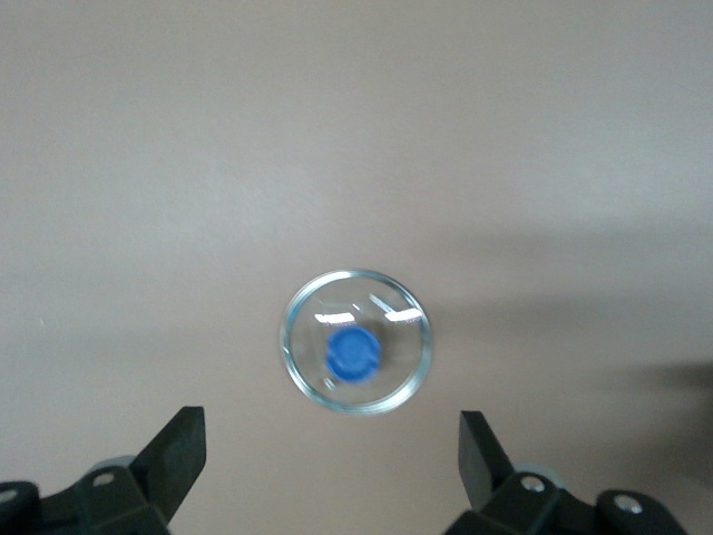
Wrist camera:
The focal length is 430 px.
Depth to the lid located at [354, 354], please. Report lengths in m.
around 0.453 meters
Point [344, 470] is how far from the camera, in m?
around 0.528 meters
Work out how far the lid located at [354, 354] is from point [582, 243]. Report lengths in m.
around 0.282 meters
distance from point [646, 56] to point [344, 470], in m?
around 0.579 meters
Now find how far point [380, 17] is from point [449, 377]. Report lengths in m.
around 0.412 meters
Please give distance of point [648, 186] from point [379, 440]. Report lengths in m.
around 0.421 meters
